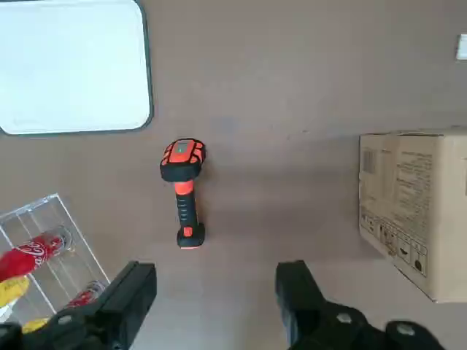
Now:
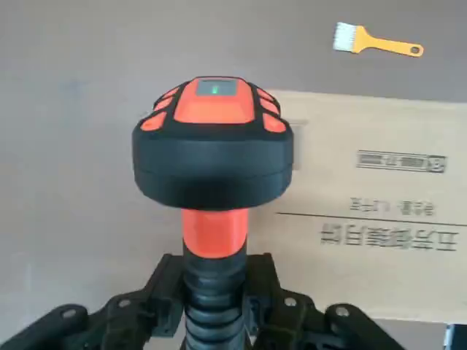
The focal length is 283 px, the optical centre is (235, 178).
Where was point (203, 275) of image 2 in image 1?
moved
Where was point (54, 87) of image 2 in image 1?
[209, 125]
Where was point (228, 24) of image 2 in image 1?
[358, 51]
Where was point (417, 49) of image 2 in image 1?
out of view
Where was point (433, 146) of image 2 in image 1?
out of view
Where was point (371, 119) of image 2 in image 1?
out of view
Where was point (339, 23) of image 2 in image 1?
[461, 35]
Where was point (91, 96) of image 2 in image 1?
[242, 129]
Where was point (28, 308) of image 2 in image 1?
[202, 310]
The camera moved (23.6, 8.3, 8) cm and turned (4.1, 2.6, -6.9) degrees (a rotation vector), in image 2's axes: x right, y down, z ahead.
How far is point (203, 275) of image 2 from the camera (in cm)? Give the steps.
In image 1: it moved, so can't triangulate
Depth by eye ≈ 10.6 cm
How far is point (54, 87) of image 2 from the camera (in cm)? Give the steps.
In image 1: (209, 125)
Lens distortion: small
With the camera's turn undone = (209, 125) rotated by (-4.1, -2.6, 6.9) degrees = (202, 142)
Disparity in x = 202 − 54 = 148 px
Pixels from centre = 202 − 235 = -33 px
Depth = (focal length × move right − pixels from centre × move ahead) ÷ disparity = (283 × 23.6 − (-33) × 8) ÷ 148 = (6678.8 − (-264)) ÷ 148 = 6942.8 ÷ 148 = 46.9 cm
